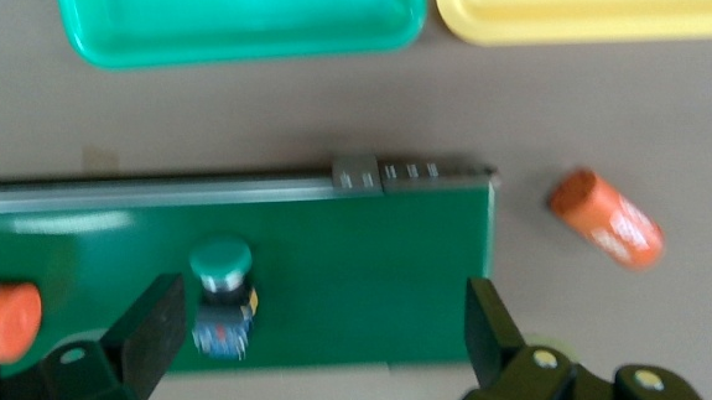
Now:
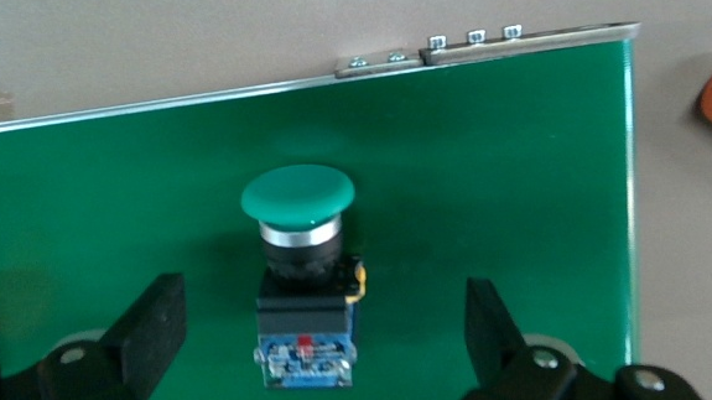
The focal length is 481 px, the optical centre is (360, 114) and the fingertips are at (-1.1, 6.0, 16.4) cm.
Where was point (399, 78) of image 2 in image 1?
[362, 198]
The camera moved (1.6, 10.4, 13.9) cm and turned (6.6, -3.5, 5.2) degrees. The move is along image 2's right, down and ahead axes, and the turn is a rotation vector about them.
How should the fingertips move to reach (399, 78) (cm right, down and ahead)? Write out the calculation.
Match in image 1: (362, 198)
Lens distortion: small
Without the rotation = (362, 198) rotated by (-6.6, 3.5, -5.2) degrees = (402, 255)
Disparity in y = 255 - 78 = 177 px
Pixels from centre = 255 - 114 = 141 px
Depth = (focal length * move down - pixels from centre * move ahead) / disparity = (481 * 10.4 - 141 * 13.9) / 177 = (5002.4 - 1959.9) / 177 = 3042.5 / 177 = 17.2 cm
Right of the camera = (x - centre x) * depth / focal length = (399 - 360) * 17.2 / 481 = 1.4 cm
Down from the camera = (y - centre y) * depth / focal length = (78 - 114) * 17.2 / 481 = -1.3 cm
From the fingertips = (right, down, depth) - fingertips = (1.4, -1.3, 17.2) - (-1.1, 6.0, 16.4) = (2.5, -7.3, 0.8) cm
Between the fingers? no
